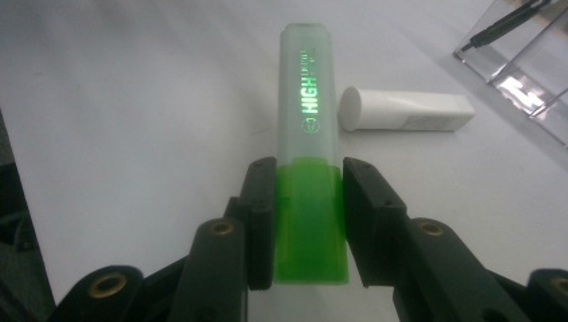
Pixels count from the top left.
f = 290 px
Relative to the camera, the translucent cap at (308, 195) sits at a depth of 3.2 in.
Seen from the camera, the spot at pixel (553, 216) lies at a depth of 7.3 in.
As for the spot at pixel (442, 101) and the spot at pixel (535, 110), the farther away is the spot at pixel (535, 110).
